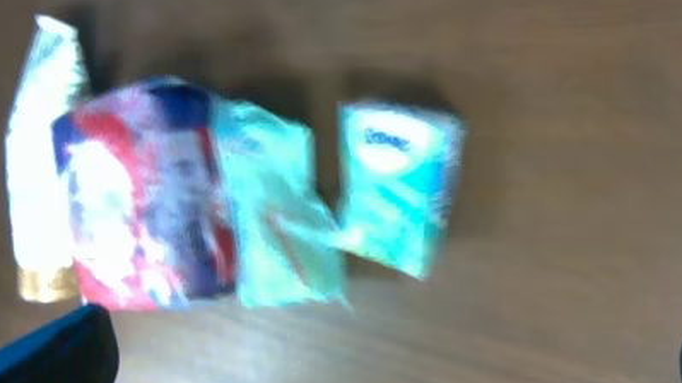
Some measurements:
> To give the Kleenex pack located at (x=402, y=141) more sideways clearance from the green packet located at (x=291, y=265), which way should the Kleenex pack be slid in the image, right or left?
right
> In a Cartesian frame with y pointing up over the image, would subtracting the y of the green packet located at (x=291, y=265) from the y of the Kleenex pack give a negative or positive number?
positive
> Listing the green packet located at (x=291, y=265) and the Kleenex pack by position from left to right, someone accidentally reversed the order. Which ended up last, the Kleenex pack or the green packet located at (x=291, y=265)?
the green packet
